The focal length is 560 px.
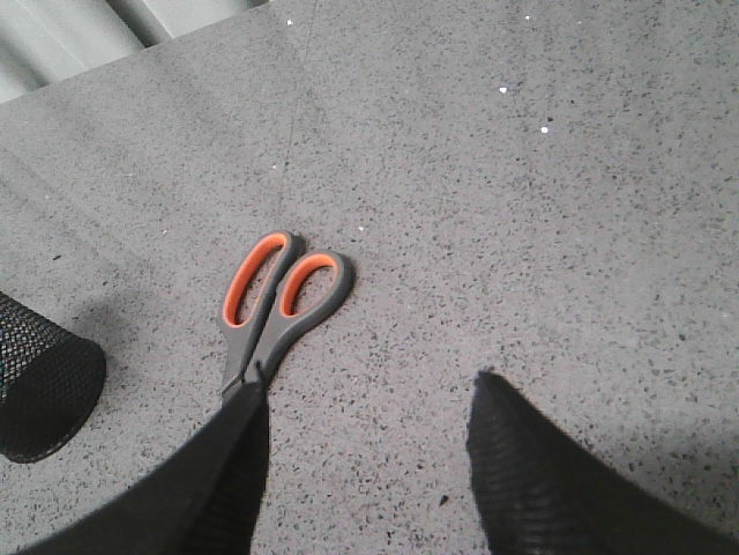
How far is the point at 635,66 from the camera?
1.072ft

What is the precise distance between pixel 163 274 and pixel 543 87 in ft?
0.903

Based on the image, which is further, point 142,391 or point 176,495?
point 142,391

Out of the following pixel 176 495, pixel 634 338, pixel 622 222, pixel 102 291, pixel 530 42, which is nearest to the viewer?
pixel 176 495

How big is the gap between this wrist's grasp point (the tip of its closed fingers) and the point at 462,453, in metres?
0.139

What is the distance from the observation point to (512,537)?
3.59 inches

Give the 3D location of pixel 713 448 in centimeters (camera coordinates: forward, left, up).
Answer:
(20.8, -12.4, -6.7)

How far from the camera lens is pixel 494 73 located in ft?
1.219

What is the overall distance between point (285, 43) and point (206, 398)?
328 mm

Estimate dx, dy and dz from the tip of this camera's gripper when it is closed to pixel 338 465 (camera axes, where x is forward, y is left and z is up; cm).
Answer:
(14.4, 1.7, -6.0)

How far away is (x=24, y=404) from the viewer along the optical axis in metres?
0.324

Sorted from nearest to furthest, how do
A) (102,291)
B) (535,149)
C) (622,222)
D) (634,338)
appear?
(634,338)
(622,222)
(535,149)
(102,291)

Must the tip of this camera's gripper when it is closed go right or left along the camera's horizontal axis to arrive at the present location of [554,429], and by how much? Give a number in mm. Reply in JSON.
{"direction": "right", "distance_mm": 28}

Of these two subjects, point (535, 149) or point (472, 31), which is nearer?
point (535, 149)

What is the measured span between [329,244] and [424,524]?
0.555 ft

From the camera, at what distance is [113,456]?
316 millimetres

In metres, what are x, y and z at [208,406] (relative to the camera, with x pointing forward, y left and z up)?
(0.310, 0.090, -0.077)

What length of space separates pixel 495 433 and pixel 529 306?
17.9cm

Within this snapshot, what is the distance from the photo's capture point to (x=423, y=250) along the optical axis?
31.3 cm

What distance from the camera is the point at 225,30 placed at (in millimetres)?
560

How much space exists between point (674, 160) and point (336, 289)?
7.23 inches

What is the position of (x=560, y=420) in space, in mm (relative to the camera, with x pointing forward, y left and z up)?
(234, -77, -64)

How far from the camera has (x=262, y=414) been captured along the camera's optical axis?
10.2 cm

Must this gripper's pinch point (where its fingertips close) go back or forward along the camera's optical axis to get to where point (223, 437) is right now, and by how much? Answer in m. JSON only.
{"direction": "back", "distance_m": 0.029}

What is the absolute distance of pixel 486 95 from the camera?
0.362 meters

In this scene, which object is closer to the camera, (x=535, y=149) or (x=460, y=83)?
(x=535, y=149)

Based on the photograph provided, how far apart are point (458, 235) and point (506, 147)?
65 mm
